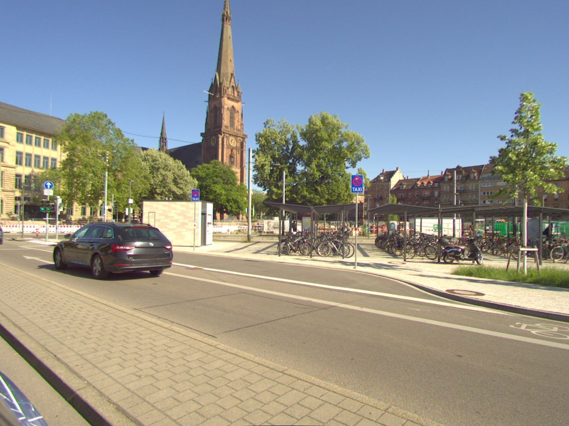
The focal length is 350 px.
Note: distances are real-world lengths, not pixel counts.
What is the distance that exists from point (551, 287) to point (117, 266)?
11125mm

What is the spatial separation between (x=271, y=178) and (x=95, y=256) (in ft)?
173

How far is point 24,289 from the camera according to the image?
275 inches

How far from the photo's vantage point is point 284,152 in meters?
69.2

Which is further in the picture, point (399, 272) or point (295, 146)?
point (295, 146)

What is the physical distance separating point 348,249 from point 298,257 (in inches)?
95.8

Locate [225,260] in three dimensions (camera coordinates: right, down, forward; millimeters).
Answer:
(-2489, 1959, 14985)

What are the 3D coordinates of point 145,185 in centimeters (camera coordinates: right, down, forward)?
(-2568, -501, 6601)

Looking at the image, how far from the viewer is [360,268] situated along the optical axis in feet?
40.7

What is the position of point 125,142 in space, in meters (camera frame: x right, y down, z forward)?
(-29.05, -12.57, 65.09)

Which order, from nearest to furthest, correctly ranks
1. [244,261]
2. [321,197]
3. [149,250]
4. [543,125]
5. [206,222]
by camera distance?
1. [149,250]
2. [543,125]
3. [244,261]
4. [206,222]
5. [321,197]

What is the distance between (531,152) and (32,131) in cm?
8522

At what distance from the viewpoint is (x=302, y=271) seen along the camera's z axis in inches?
454

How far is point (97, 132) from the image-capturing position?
204ft

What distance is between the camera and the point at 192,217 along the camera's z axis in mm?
22161

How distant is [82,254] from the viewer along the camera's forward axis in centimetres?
975

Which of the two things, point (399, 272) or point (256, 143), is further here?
point (256, 143)

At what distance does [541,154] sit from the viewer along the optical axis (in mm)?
10795

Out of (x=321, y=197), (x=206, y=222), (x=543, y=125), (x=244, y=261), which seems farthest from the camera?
(x=321, y=197)

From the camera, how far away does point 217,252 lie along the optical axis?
19055mm

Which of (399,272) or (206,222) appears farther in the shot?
(206,222)

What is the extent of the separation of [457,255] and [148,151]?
71657mm

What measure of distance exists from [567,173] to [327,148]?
46.8 m
